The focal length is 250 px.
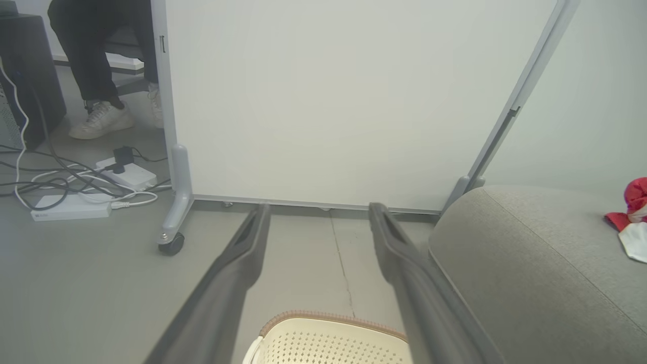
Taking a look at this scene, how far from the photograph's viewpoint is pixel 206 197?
802mm

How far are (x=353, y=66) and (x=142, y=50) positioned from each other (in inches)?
43.33

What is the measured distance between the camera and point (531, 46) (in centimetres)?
68.6

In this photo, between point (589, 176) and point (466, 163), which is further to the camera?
point (589, 176)

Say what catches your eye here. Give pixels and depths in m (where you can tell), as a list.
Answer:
- basket (328, 338): 0.469 m
- clothing (632, 218)

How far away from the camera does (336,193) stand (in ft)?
2.87

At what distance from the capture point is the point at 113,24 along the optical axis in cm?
105.5

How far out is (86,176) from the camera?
32.81 inches

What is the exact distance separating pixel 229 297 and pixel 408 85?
29.98 inches

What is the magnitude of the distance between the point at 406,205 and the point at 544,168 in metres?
0.59

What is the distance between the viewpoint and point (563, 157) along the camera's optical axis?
3.125 ft

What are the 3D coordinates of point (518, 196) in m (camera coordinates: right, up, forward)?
(0.450, -0.007, 0.561)

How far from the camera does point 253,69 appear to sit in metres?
0.61

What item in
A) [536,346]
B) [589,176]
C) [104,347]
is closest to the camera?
[536,346]

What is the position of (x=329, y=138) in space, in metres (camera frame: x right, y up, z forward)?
(0.016, 0.167, 0.754)

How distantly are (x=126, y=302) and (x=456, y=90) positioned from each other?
1.03 m

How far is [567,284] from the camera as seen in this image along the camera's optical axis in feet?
1.27

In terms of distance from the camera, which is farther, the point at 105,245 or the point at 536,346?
the point at 105,245
